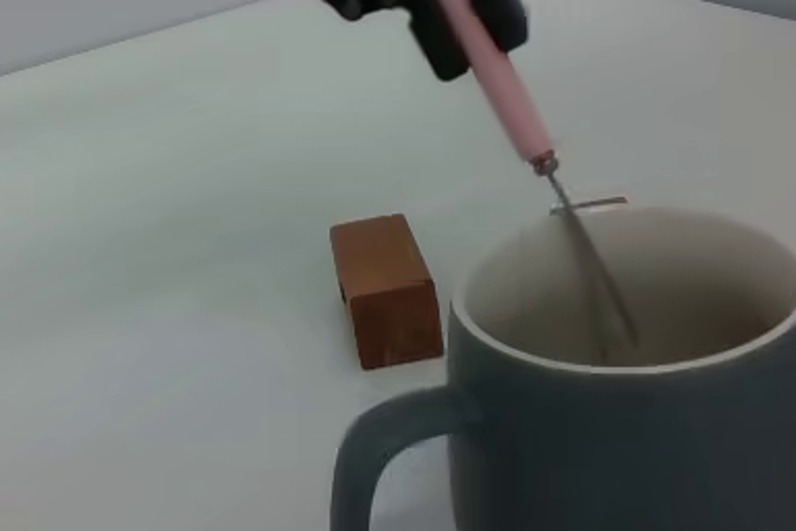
The distance between the camera and the block at column 384, row 293 comes out to 418 millimetres.
The distance between the camera and the cup at column 672, row 513 comes out to 267 millimetres.
In reality, the block at column 384, row 293 is 30 millimetres wide.
